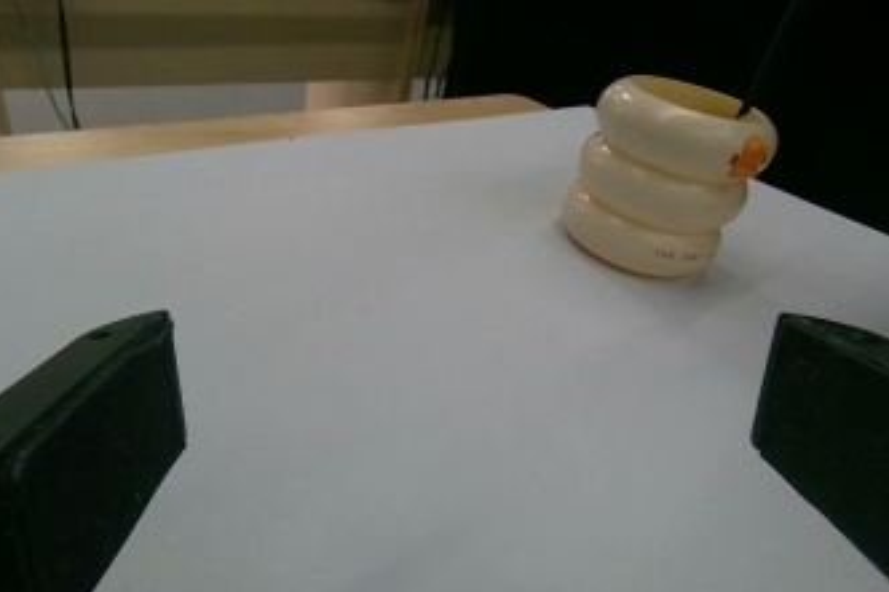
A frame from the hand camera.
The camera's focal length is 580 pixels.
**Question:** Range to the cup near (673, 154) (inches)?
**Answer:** 12.4 in or so.

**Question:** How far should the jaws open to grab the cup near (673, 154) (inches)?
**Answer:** About 3.9 in.

